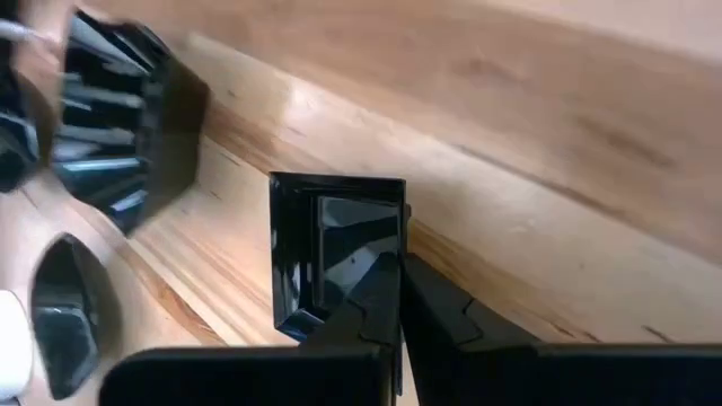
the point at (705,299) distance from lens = 4 inches.
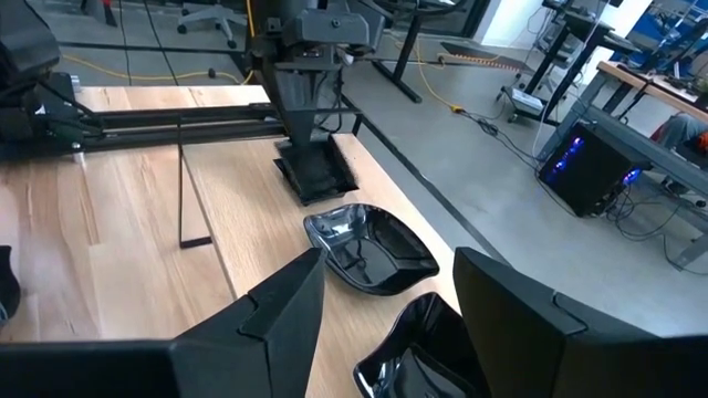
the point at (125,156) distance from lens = 20 inches.
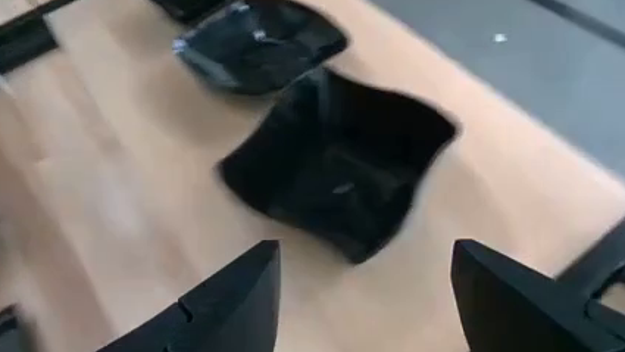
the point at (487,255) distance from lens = 4 inches.
